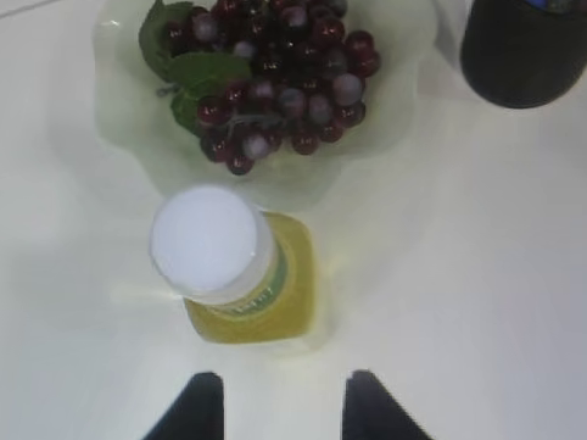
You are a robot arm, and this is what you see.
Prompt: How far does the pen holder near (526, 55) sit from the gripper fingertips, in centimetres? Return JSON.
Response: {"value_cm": 29.7}

